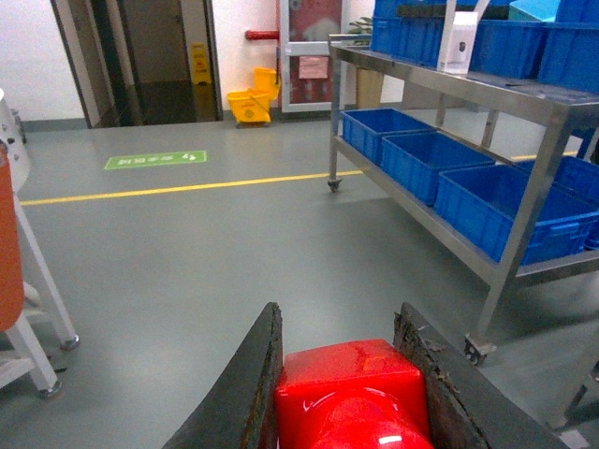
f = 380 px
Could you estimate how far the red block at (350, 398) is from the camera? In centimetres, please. about 7.8 centimetres
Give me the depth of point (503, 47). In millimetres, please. about 1323 millimetres
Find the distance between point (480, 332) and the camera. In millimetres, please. about 1275 millimetres
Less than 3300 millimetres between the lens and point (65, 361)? yes
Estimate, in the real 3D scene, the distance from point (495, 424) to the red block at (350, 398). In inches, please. about 1.1 inches
